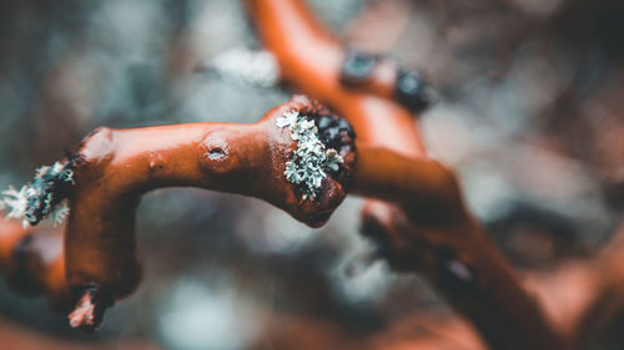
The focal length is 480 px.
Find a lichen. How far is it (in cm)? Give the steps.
Position in the image: (307, 155)
Edge pixels: (293, 110), (317, 194)
Size in the image = sqrt((317 - 293)^2 + (194 - 110)^2) = 87 px
Real size: about 1.7 cm
Depth = focal length * real size / size in the image = 480 * 1.7 / 87 = 9.4 cm
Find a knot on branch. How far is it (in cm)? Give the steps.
Position in the image: (313, 158)
Edge pixels: (306, 97), (320, 224)
Size in the image = sqrt((320 - 306)^2 + (224 - 97)^2) = 128 px
Real size: about 2.5 cm
Depth = focal length * real size / size in the image = 480 * 2.5 / 128 = 9.4 cm
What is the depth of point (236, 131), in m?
0.089
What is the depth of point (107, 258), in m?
0.098
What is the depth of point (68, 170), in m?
0.091
